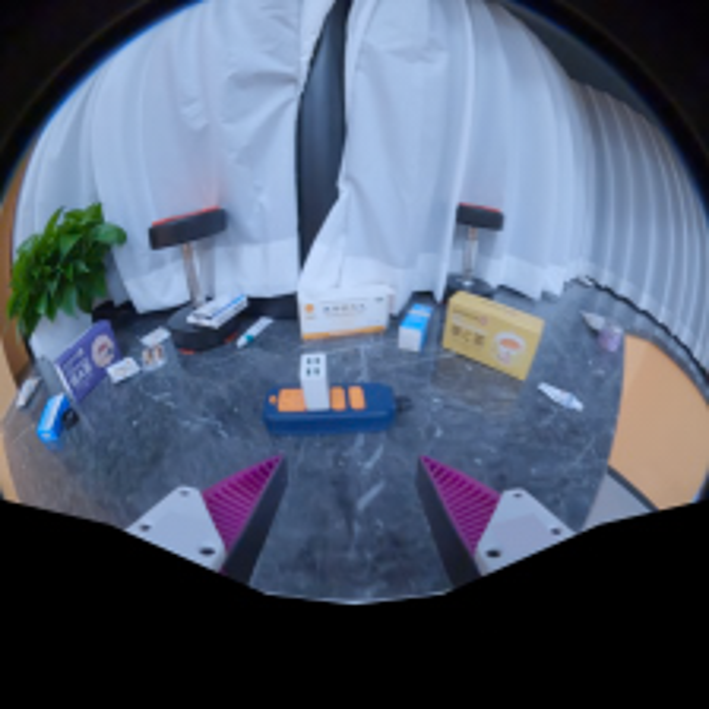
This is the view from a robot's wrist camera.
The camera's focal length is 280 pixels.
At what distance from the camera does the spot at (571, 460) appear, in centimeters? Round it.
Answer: about 27 centimeters
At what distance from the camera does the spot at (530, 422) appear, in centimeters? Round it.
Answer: about 34 centimeters
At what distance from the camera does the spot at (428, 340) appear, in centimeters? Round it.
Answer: about 53 centimeters
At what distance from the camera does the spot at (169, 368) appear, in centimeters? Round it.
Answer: about 44 centimeters
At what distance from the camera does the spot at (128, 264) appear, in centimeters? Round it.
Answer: about 46 centimeters
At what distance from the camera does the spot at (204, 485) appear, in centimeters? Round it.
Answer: about 25 centimeters
